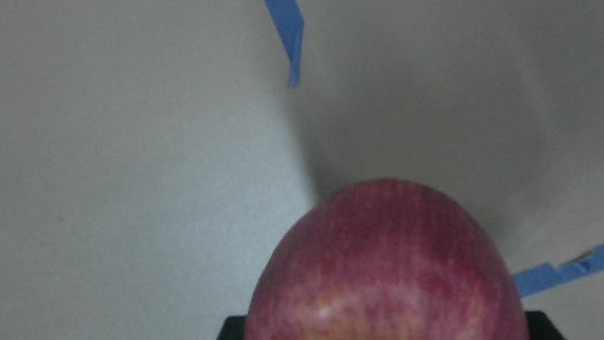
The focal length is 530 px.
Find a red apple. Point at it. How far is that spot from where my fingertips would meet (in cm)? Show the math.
Where the fingertips would meet: pixel (382, 333), depth ≈ 16.0 cm
Red apple: pixel (384, 313), depth ≈ 11.1 cm
Forward = object depth − fingertip depth = 11.1 − 16.0 = -4.9 cm
Right of the fingertips ≈ -0.3 cm
Down from the fingertips ≈ -2.2 cm
Total distance = √(forward² + right² + down²) = √((-4.9)² + (-0.3)² + (-2.2)²) = 5.4 cm
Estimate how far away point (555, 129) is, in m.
0.182
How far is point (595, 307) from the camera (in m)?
0.194
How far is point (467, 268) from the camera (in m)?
0.118
